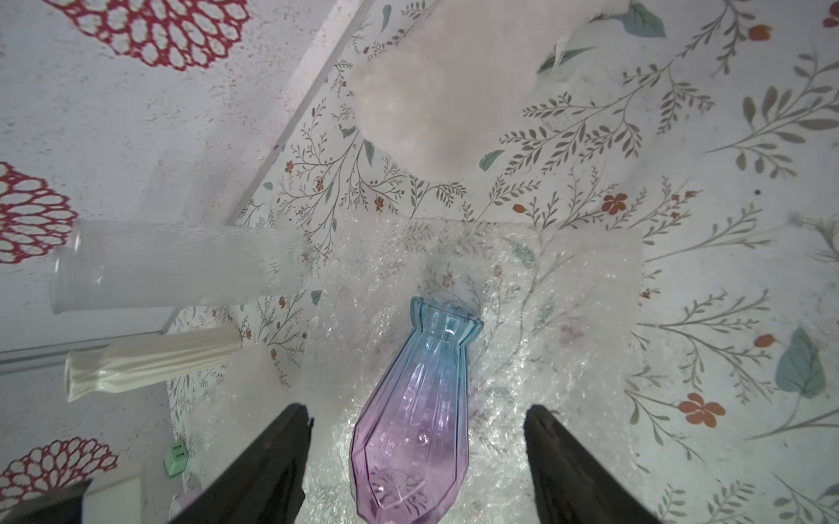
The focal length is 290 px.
TCP to the bubble wrap @ (552, 286) along tool axis: 129 mm
lateral gap to the bubble wrap @ (552, 286): 102 mm to the right
